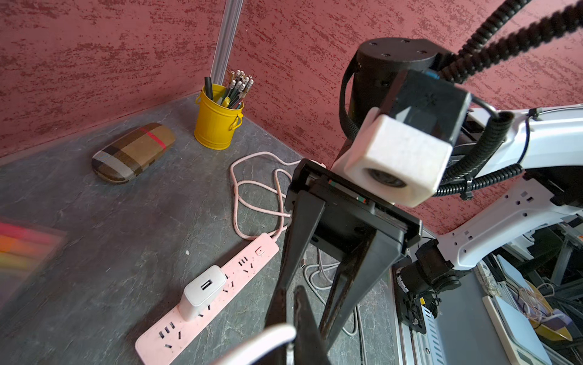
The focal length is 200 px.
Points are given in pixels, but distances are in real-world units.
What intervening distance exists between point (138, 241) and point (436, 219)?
90.6 cm

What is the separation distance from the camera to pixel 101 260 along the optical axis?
280 mm

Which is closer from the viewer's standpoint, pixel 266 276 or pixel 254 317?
pixel 254 317

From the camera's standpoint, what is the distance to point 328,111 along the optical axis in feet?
2.237

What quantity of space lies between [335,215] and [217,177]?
0.374m

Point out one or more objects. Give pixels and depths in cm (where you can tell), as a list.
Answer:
- white charger (204, 291): 23.6 cm
- plaid case (132, 151): 36.6 cm
- pink power strip (189, 326): 25.6 cm
- white cable (267, 341)

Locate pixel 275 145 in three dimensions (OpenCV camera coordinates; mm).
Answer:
(-44, -107, 666)

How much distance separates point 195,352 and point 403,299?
453 mm

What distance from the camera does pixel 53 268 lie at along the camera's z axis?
253 millimetres

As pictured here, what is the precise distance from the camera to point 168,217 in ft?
1.175

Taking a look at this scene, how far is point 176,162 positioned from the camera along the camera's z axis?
441 mm

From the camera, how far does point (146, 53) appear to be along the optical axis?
17.23 inches

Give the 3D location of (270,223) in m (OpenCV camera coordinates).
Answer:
(-0.042, 0.088, 0.456)

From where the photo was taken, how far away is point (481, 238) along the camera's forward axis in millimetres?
378

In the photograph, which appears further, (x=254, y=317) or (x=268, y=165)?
(x=268, y=165)

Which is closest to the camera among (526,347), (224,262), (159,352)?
(159,352)

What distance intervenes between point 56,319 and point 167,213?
0.168 meters

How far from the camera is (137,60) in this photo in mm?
427
